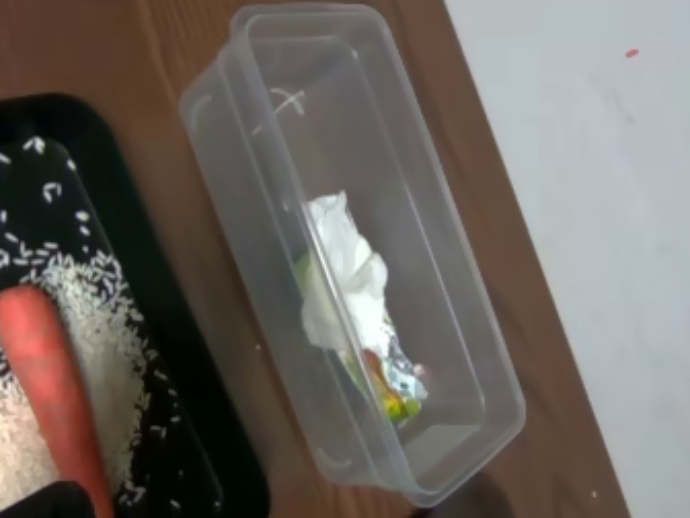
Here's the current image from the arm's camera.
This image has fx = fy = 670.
The length of the carrot is what?
Answer: approximately 133 mm
Need depth of the carrot from the camera.
Answer: approximately 335 mm
